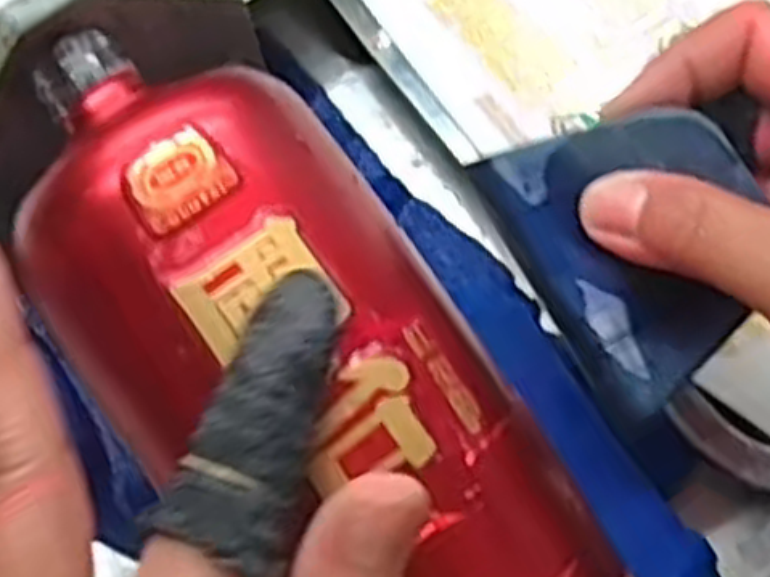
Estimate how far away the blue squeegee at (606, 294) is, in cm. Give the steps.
Edge pixels: (502, 152), (657, 414)
Actual size ≈ 7.6 cm
Size in the image = √((657 - 502)² + (414 - 152)²) = 304 px
Focal length ≈ 1130 px
Distance = focal length × actual size / size in the image = 1130 × 7.6 / 304 = 28.2 cm
